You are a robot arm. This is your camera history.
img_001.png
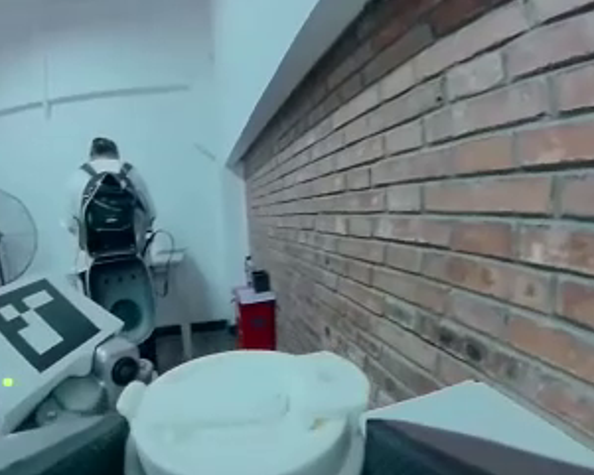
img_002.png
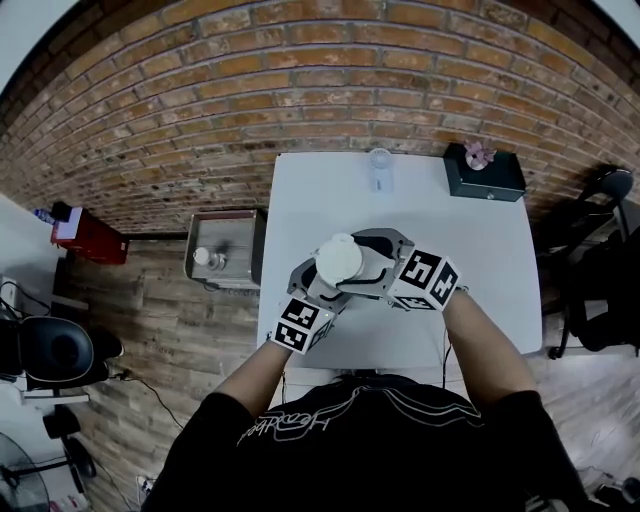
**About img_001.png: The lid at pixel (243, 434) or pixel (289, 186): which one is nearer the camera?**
The lid at pixel (243, 434)

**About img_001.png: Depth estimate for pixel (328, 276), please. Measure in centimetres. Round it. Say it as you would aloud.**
Ninety-four centimetres

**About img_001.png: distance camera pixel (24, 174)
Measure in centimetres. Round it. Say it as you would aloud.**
One hundred eighty-one centimetres

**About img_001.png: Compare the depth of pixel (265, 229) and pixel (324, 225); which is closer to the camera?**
Pixel (324, 225)

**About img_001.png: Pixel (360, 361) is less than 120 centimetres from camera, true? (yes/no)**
Yes

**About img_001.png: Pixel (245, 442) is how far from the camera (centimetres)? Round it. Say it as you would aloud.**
Six centimetres

